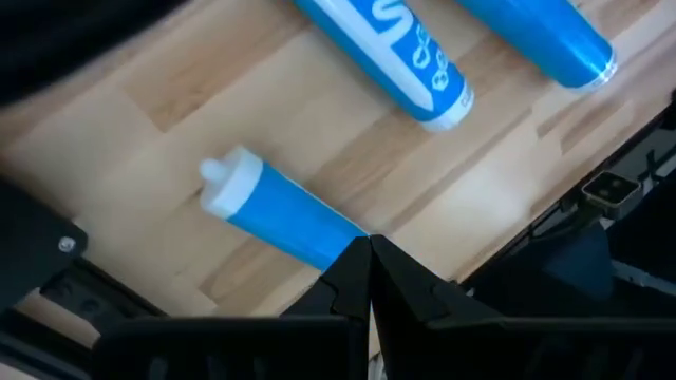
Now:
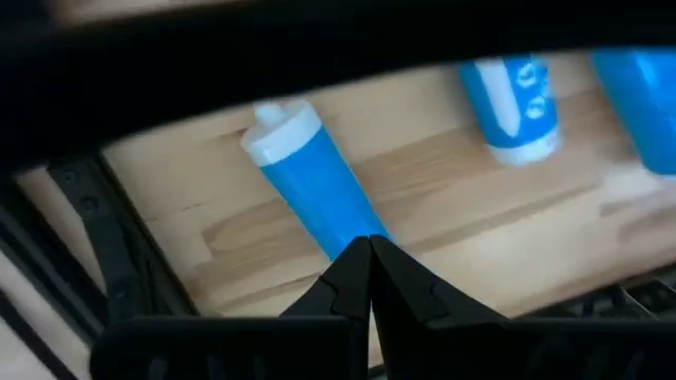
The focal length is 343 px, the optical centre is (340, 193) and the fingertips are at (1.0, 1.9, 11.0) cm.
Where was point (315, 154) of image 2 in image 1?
[268, 190]
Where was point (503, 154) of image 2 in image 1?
[431, 125]
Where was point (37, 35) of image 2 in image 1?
out of view
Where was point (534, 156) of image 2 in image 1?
[457, 117]
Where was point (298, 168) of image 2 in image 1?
[258, 207]
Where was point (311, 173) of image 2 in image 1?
[271, 207]
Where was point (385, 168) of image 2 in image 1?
[335, 173]
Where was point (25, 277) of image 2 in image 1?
out of view
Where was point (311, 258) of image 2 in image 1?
[301, 273]
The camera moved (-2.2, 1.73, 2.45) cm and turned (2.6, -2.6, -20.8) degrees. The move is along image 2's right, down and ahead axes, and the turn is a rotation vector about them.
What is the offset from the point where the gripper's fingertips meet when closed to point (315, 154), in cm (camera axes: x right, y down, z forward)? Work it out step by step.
Same point in image 1: (268, 190)
Lens distortion: small
With the camera's turn undone = (268, 190) rotated by (-2.6, 2.6, 20.8) degrees = (287, 183)
Parallax in y = 183 - 154 = 29 px
Pixels from centre = 183 - 193 = -10 px
Depth = (focal length * move down - pixels from centre * move ahead) / parallax = (343 * 1.73 - (-10) * 2.45) / 29 = (593.39 - (-24.5)) / 29 = 617.89 / 29 = 21.3 cm
Right of the camera = (x - centre x) * depth / focal length = (315 - 340) * 21.3 / 343 = -1.6 cm
Down from the camera = (y - centre y) * depth / focal length = (154 - 193) * 21.3 / 343 = -2.4 cm
From the fingertips = (right, down, depth) - fingertips = (-1.6, -2.4, 21.3) - (1.0, 1.9, 11.0) = (-2.6, -4.3, 10.3) cm
Would closing now pinch that exact spot? no
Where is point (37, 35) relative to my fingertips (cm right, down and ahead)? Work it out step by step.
Same point in image 1: out of view, so can't triangulate
Depth by eye ~ 17.7 cm
Right of the camera ~ -15.8 cm
Down from the camera ~ -8.2 cm
From the fingertips = (right, down, depth) - fingertips = (-15.8, -8.2, 17.7) - (1.0, 1.9, 11.0) = (-16.8, -10.1, 6.7) cm
Would closing now pinch that exact spot? no
